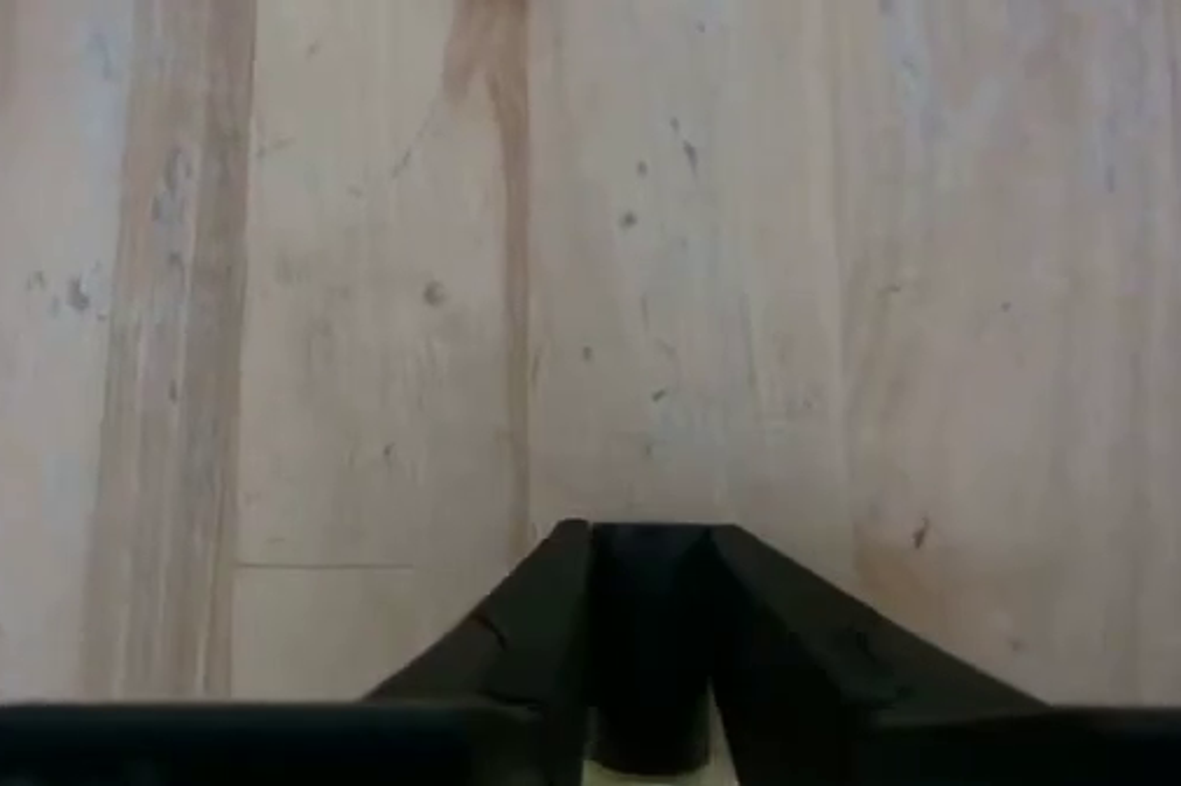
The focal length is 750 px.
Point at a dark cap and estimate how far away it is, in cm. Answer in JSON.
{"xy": [650, 602], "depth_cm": 9.2}
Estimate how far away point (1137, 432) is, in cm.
9.6
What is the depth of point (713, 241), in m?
0.103
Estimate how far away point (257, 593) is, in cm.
10.8
